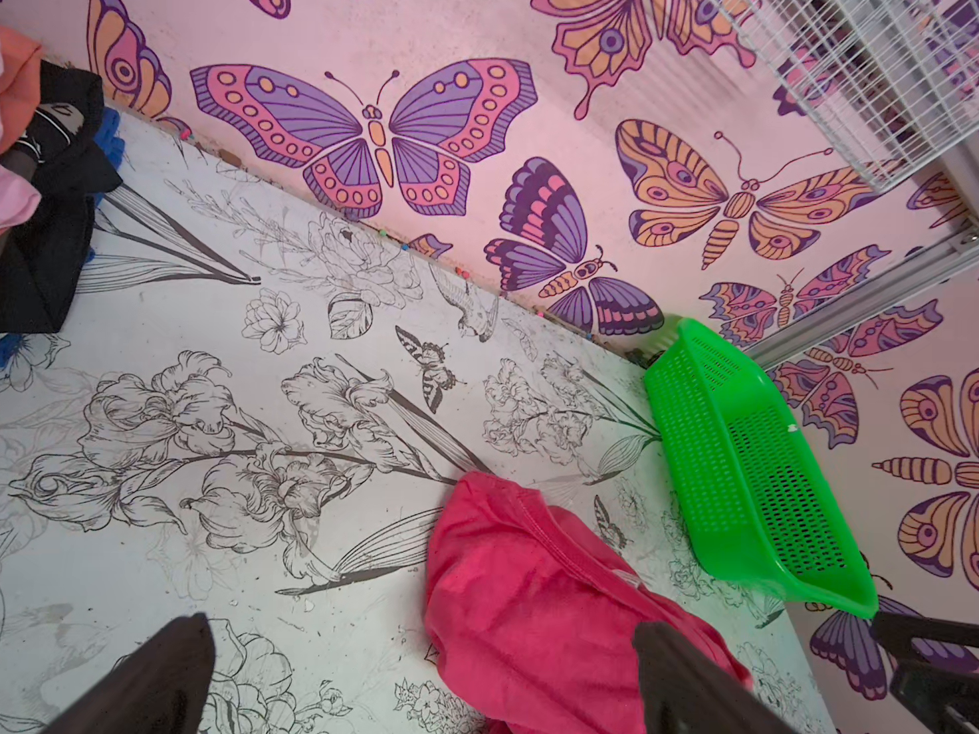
What left-right shift would put the TCP in line with the dark garment at pixel column 46, row 250?
Answer: That's 23.8 cm left.
Tell me whether the jaws would still fall short of the dark garment at pixel column 46, row 250 once pushed 10 cm along their axis. (yes/no)
Answer: Yes
Going by the picture from the wrist, should the gripper shift up or shift down to point at the dark garment at pixel column 46, row 250?
Answer: Up in the wrist-cam view.
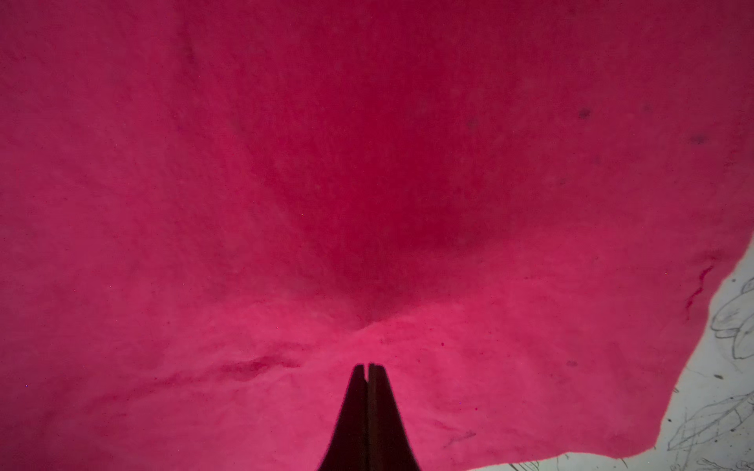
What left-right shift would put the TCP in line with the crimson cloth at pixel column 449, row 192?
Answer: That's 2.6 cm right.
Tell me whether the jaws would still fall short of the crimson cloth once pushed 5 cm along their axis. (yes/no)
Answer: No
Going by the picture from the wrist, should the gripper shift up or shift down to point at the crimson cloth?
Answer: Up in the wrist-cam view.
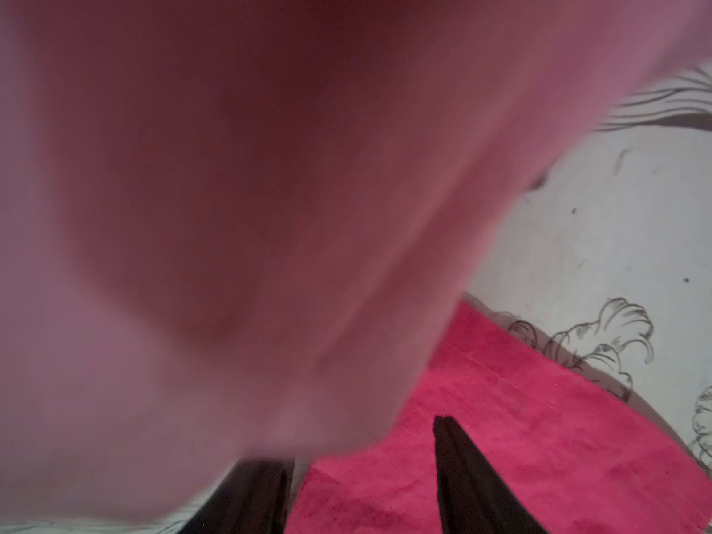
What left-right shift would put the TCP in line with the crimson cloth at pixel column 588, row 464?
Answer: That's 9.9 cm right.
Going by the picture from the wrist, should the gripper shift up or shift down to point at the crimson cloth?
Answer: Down in the wrist-cam view.
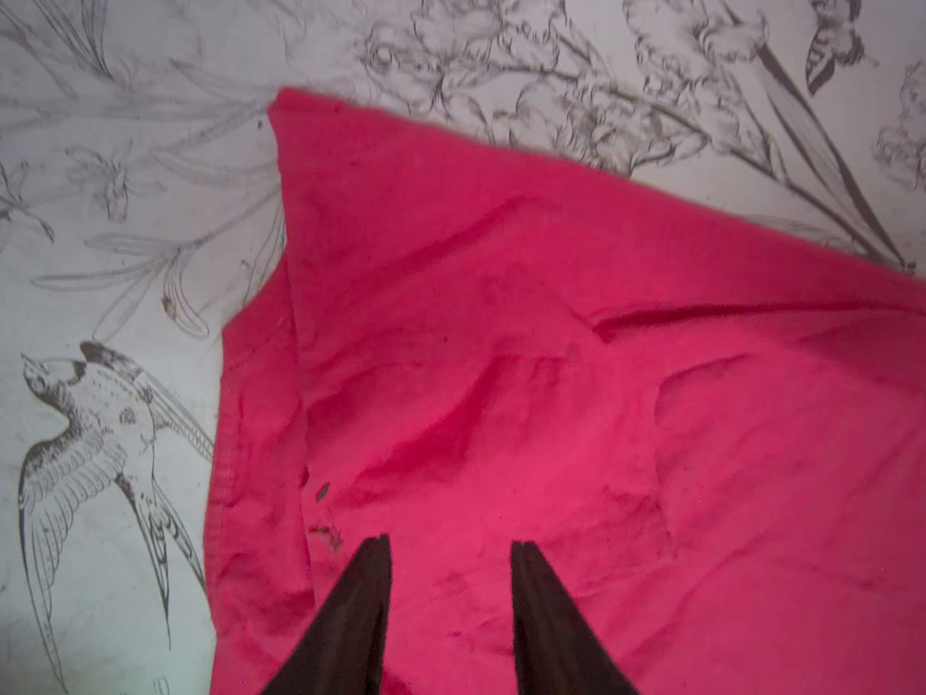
What left-right shift would put the TCP in line with the crimson cloth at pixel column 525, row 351?
Answer: That's 4.1 cm right.
